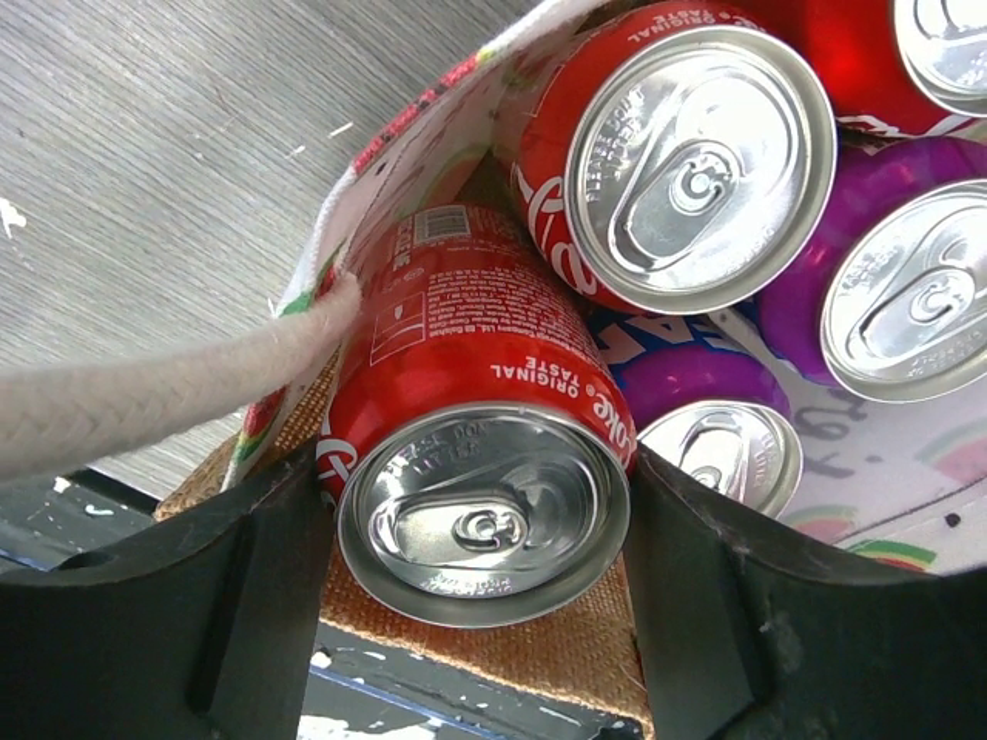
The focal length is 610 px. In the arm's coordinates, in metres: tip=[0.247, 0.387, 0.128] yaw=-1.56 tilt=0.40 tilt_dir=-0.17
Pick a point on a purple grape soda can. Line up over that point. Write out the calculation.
Purple grape soda can: pixel (875, 312)
Spot straight below the gripper: (476, 449)
Gap right in the picture ≈ 0.092 m
Gap up in the picture ≈ 0.034 m
Picture right, in the arm's axes = (cos(yaw), sin(yaw)) = (cos(-1.56), sin(-1.56)) = (0.011, -1.000)
Picture up, in the arm's axes = (-sin(yaw), cos(yaw)) = (1.000, 0.011)
Move = gap right × picture right + gap up × picture up = 0.092 × (0.011, -1.000) + 0.034 × (1.000, 0.011) = (0.035, -0.092) m
Goal = tip + move = (0.247, 0.387) + (0.035, -0.092) = (0.282, 0.295) m
Distance to move = √(0.035² + (-0.092)²) = 0.098 m
Already lined up (within 0.02 m)? 0.098 ≥ 0.02, so no
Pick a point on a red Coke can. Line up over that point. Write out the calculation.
Red Coke can: pixel (666, 145)
Spot straight below the gripper: (476, 449)
Gap right in the picture ≈ 0.037 m
Gap up in the picture ≈ 0.071 m
Picture right, in the arm's axes = (cos(yaw), sin(yaw)) = (cos(-1.56), sin(-1.56)) = (0.011, -1.000)
Picture up, in the arm's axes = (-sin(yaw), cos(yaw)) = (1.000, 0.011)
Move = gap right × picture right + gap up × picture up = 0.037 × (0.011, -1.000) + 0.071 × (1.000, 0.011) = (0.071, -0.036) m
Goal = tip + move = (0.247, 0.387) + (0.071, -0.036) = (0.318, 0.351) m
Distance to move = √(0.071² + (-0.036)²) = 0.080 m
Already lined up (within 0.02 m)? 0.080 ≥ 0.02, so no
